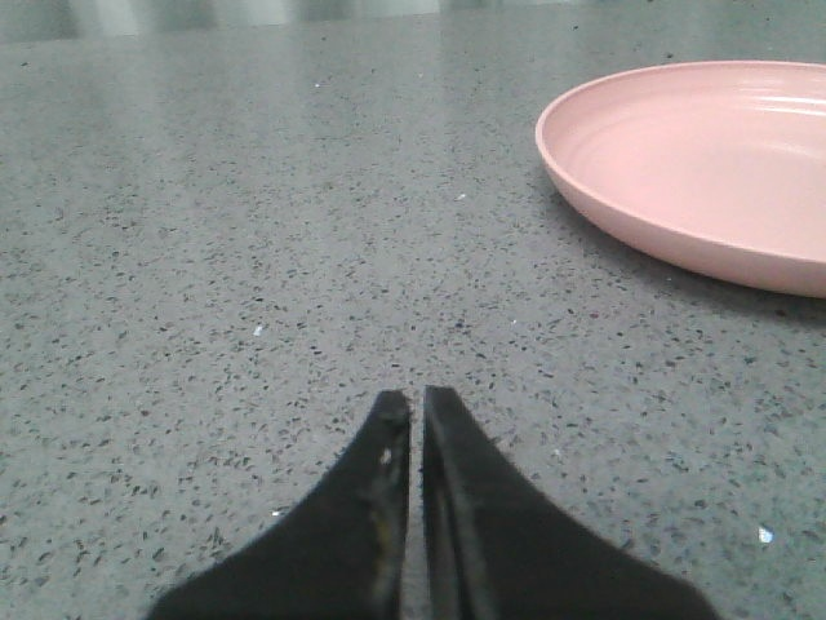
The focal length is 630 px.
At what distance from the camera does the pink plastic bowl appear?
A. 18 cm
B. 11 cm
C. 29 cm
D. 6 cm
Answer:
C. 29 cm
